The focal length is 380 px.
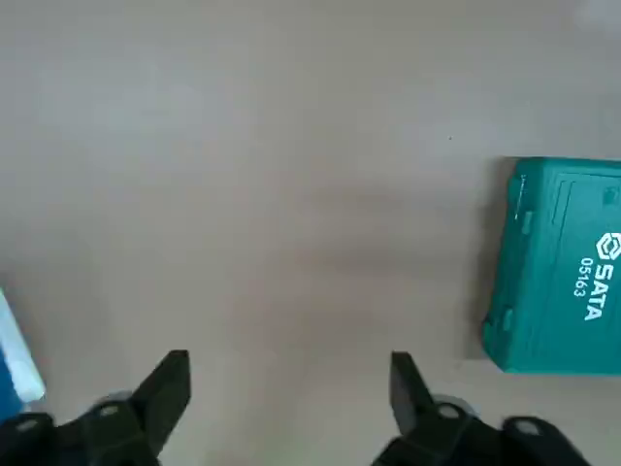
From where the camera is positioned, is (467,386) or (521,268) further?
(467,386)

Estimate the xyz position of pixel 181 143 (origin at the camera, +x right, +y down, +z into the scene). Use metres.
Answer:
(-0.184, -0.134, 0.529)

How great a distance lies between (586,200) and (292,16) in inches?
19.22

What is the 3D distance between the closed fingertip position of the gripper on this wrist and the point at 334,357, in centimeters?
50.4

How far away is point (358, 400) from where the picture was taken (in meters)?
0.661

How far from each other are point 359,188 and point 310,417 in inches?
16.07

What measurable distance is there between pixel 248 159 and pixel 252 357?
320 mm

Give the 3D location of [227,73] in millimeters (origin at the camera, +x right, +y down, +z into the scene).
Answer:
(-116, -227, 514)

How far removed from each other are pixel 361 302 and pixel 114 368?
411 millimetres

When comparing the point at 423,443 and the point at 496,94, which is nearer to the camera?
the point at 423,443

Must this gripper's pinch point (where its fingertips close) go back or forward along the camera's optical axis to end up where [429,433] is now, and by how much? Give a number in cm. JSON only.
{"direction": "back", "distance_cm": 6.6}

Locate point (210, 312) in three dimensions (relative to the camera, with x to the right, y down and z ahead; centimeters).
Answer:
(-16.1, 11.6, 59.4)

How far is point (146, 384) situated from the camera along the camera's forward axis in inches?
4.41

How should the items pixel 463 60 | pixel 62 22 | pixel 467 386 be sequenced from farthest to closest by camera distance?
pixel 467 386 > pixel 463 60 > pixel 62 22

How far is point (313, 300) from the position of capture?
1.990ft

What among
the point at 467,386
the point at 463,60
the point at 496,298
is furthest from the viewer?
the point at 467,386

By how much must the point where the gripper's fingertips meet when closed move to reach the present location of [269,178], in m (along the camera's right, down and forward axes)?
(-0.055, -0.139, 0.398)

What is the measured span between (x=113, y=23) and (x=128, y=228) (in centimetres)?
27.3

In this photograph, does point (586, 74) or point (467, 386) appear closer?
point (586, 74)

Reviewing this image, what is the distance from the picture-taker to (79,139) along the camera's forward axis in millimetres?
513

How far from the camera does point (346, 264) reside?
1.959ft

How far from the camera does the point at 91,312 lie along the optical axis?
57.2 cm

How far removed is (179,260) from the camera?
56.9 cm

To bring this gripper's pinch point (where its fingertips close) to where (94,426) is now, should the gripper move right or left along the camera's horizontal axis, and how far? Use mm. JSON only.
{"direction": "left", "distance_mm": 46}

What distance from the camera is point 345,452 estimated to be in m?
0.687

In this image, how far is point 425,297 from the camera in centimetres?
62.3

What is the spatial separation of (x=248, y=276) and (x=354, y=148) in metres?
0.253
